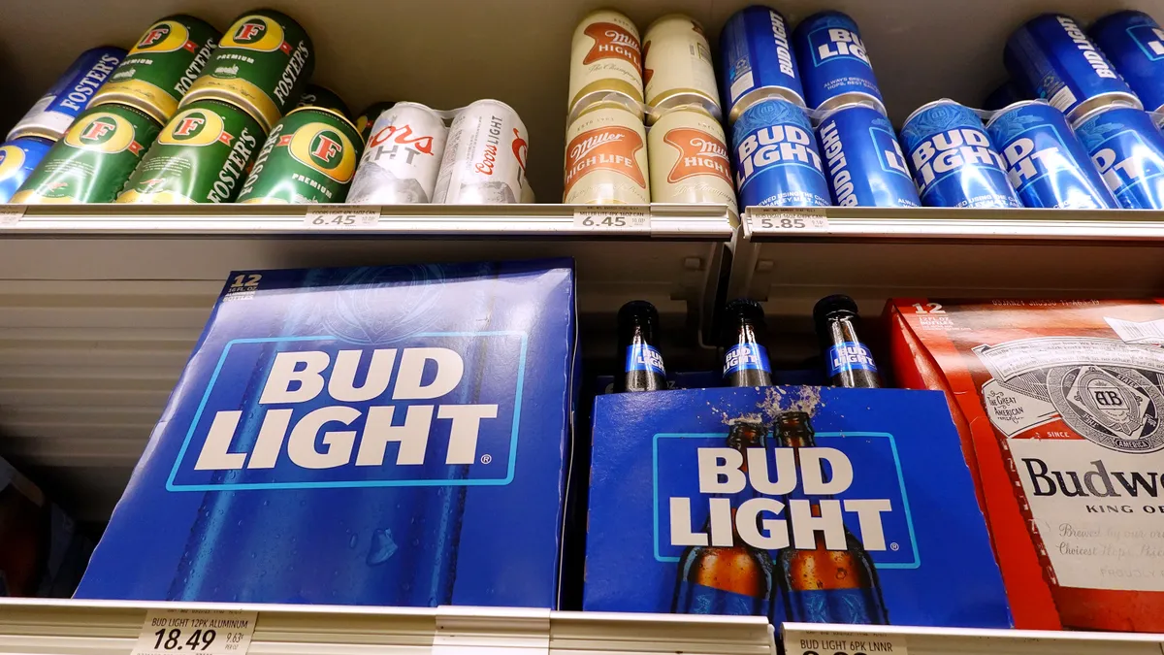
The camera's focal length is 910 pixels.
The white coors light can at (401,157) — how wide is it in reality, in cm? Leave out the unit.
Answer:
6.6
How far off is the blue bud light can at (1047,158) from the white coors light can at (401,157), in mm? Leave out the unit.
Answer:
519
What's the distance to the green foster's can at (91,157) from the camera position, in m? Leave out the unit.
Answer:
0.752
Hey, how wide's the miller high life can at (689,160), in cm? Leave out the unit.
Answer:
6.5
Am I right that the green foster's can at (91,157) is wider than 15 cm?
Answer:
no
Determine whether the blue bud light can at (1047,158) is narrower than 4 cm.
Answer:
no
